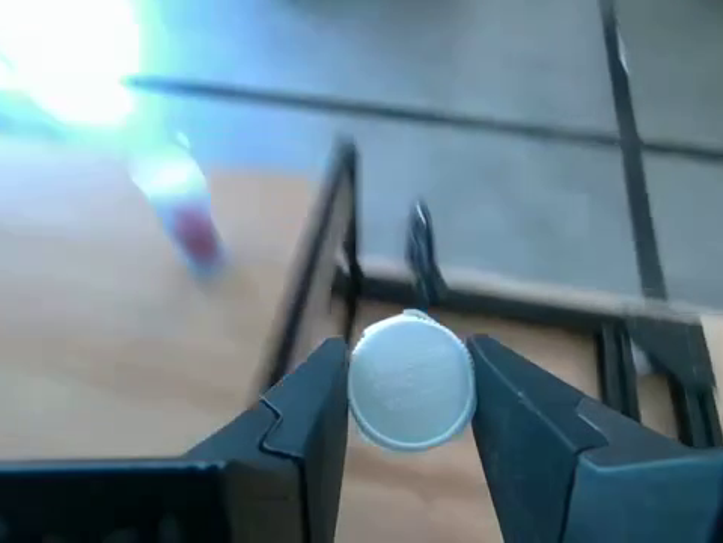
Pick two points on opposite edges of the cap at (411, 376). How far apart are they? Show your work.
Real size ≈ 2.7 cm
Endpoints: (411, 311), (411, 450)
Apparent size = 450 − 311 = 139 px
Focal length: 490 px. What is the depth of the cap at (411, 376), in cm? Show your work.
Distance = focal length × real size / apparent size = 490 × 2.7 / 139 = 9.5 cm
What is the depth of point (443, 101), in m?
1.96
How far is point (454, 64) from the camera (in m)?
2.11
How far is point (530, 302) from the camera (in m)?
0.41
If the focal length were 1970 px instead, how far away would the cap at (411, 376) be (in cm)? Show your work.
Distance = focal length × real size / apparent size = 1970 × 2.7 / 139 = 38.3 cm
